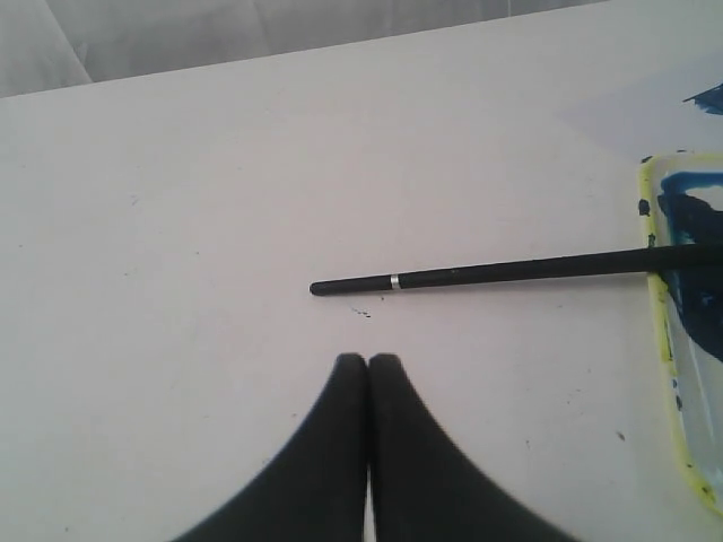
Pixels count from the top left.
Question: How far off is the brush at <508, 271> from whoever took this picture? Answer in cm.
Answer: Looks like 32.1 cm.

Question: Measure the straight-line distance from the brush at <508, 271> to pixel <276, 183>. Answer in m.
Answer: Looks like 0.217 m.

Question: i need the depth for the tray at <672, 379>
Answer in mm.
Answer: It's 260 mm away.

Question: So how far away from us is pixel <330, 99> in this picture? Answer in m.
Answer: Its depth is about 0.560 m.

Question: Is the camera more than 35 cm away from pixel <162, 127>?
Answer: yes

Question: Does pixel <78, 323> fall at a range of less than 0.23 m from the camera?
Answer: no

